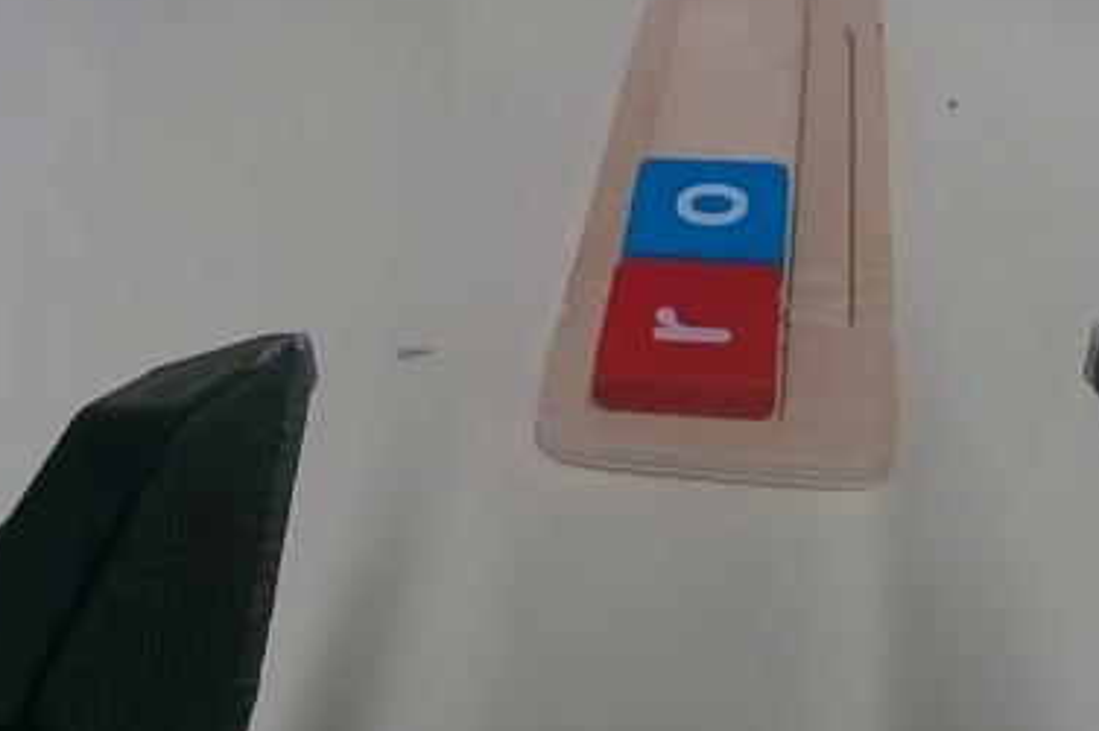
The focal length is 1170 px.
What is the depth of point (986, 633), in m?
0.187
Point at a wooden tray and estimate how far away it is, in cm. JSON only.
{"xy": [729, 39], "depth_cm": 33.1}
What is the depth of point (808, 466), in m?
0.213
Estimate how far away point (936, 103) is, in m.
0.304
